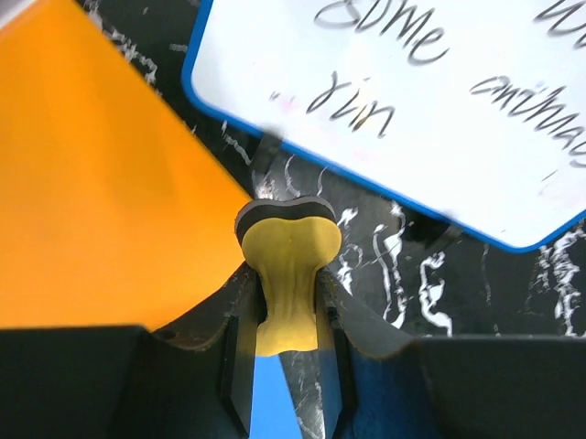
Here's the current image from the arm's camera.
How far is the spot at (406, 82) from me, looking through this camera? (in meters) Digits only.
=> 0.206
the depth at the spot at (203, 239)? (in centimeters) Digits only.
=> 26.3
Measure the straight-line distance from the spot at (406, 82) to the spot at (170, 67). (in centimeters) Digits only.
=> 15.4
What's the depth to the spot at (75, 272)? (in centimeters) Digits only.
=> 24.8
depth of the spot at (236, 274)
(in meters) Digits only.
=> 0.124
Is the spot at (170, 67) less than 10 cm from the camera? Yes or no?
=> no
